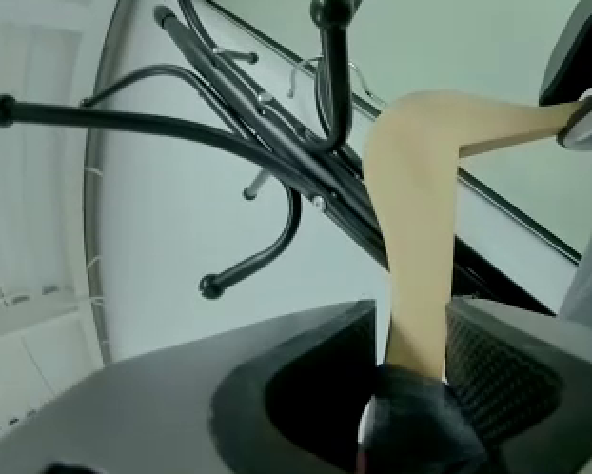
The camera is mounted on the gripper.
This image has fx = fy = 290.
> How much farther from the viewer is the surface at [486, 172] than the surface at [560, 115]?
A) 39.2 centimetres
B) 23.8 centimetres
A
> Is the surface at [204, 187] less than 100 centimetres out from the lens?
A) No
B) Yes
B
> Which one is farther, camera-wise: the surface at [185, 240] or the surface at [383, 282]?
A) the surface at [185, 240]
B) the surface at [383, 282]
A
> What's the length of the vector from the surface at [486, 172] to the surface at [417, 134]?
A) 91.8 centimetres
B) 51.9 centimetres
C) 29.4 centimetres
B
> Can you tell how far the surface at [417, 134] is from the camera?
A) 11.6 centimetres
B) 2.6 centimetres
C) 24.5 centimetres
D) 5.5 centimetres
A
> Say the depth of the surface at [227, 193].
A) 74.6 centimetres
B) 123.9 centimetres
A
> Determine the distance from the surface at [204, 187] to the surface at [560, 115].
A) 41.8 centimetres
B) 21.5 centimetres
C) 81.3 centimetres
C
